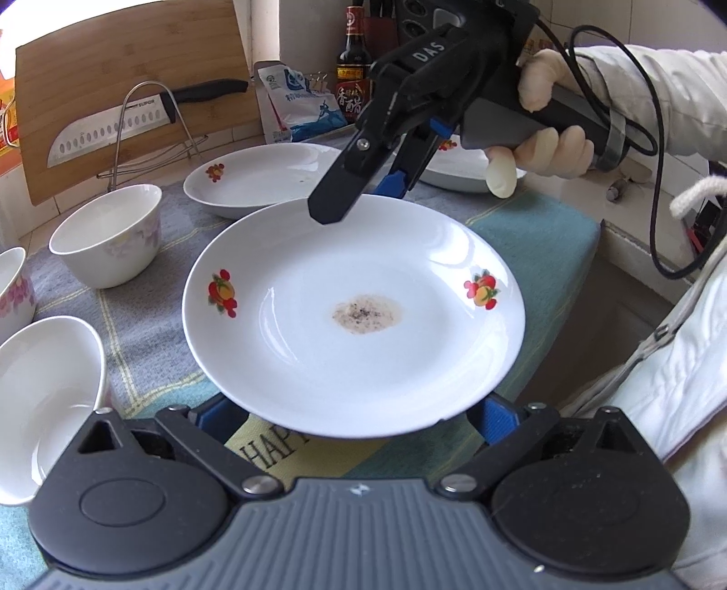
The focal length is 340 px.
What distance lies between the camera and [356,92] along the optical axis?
50.4 centimetres

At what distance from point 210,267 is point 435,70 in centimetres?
14.6

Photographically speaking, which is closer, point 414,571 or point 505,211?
point 414,571

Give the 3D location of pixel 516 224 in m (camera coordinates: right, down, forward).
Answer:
(0.159, -0.081, 0.316)

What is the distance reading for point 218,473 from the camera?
0.06 meters

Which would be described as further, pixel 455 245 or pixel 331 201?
pixel 455 245

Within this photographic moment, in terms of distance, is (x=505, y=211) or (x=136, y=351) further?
(x=505, y=211)

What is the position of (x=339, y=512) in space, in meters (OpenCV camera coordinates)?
(-0.004, 0.038, 0.054)

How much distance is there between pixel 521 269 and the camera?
0.855ft

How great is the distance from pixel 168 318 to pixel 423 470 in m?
0.19

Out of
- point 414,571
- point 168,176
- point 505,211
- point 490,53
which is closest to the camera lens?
point 414,571

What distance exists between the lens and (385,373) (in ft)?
0.53

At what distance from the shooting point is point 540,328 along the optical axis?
8.41 inches

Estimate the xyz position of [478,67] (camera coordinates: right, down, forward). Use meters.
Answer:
(0.061, -0.122, 0.136)

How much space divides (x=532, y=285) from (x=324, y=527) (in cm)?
24.8

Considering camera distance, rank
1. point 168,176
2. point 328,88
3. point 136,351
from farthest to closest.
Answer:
point 328,88 → point 168,176 → point 136,351

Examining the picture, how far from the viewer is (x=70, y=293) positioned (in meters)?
0.22

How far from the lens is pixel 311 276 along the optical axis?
20.7 centimetres

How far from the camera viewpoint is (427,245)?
20.7 centimetres

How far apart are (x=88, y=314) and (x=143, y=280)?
0.185 feet

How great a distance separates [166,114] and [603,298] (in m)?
0.68

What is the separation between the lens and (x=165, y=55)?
311 millimetres

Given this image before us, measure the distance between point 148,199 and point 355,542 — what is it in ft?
0.99
